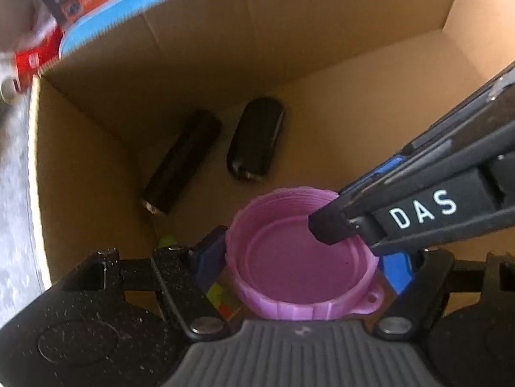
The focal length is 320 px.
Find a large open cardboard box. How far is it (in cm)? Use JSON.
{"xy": [342, 7], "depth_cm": 21.6}
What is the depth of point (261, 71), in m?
0.236
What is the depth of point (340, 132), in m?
0.239
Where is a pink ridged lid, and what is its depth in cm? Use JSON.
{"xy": [299, 260], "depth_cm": 14.0}
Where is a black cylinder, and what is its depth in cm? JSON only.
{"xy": [182, 161], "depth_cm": 21.5}
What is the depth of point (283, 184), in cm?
22.4
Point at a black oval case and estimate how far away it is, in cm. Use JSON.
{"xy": [257, 140], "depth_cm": 22.2}
